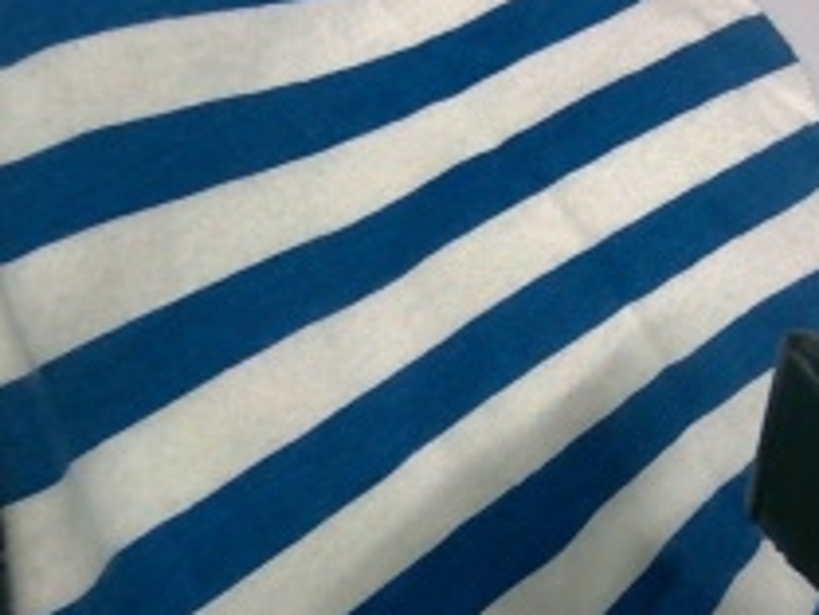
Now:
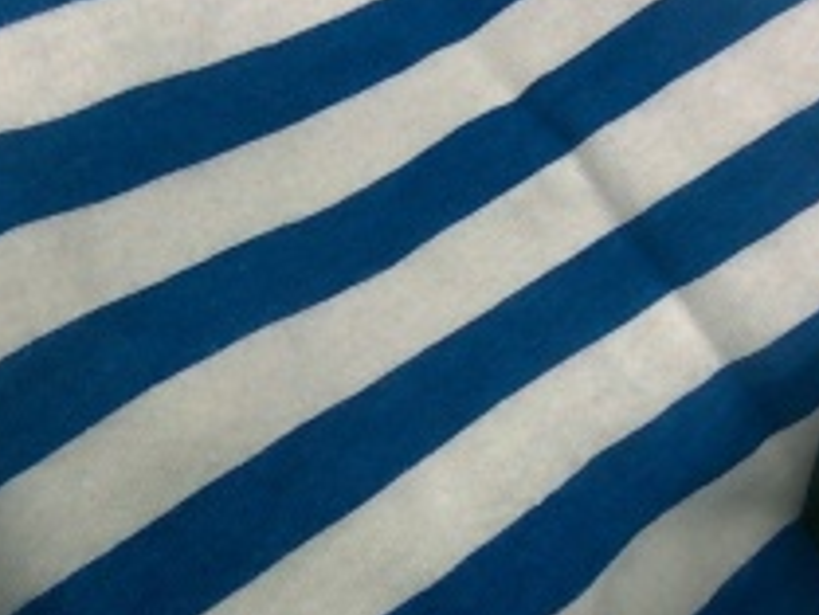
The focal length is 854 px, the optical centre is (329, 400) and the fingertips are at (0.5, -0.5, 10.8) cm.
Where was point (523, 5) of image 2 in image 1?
[497, 79]
